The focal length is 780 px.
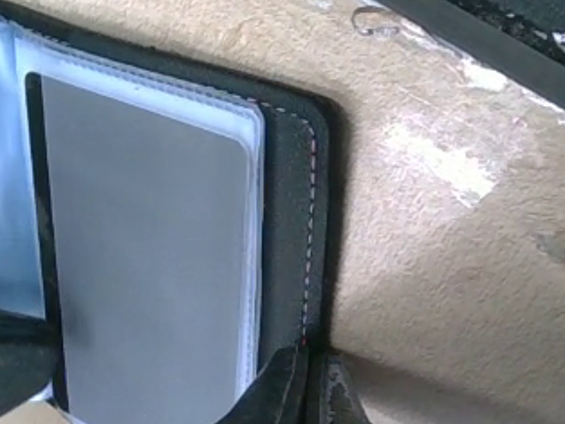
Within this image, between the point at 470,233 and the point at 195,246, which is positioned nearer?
the point at 470,233

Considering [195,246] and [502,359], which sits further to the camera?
[195,246]

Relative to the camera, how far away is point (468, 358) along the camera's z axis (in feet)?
0.424

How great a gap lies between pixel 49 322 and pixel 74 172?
41mm

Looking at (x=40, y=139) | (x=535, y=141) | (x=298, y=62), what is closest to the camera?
(x=535, y=141)

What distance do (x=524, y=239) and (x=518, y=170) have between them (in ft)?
0.036

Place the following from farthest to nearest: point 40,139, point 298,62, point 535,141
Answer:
point 40,139 → point 298,62 → point 535,141

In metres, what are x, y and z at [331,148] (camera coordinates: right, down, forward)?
(0.009, -0.011, 0.131)

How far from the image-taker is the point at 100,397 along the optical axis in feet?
0.598

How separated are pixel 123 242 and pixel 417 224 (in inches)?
2.46

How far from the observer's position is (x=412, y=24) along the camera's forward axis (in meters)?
0.115

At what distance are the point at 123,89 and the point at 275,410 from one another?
0.219 ft

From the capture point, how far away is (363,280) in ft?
0.450

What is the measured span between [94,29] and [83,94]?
14 millimetres

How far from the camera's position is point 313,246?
13.5cm

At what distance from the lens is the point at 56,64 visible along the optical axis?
0.152 metres

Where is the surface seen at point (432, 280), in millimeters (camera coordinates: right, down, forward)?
(25, 12, 128)

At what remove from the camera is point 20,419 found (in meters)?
0.232

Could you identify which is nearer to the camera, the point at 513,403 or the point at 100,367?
the point at 513,403

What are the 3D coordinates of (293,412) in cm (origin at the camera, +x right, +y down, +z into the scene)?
(0.2, 2.9, 11.0)

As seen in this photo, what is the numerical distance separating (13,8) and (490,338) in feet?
0.380

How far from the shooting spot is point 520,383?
0.125 m

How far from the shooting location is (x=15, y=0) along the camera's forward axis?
0.167 m
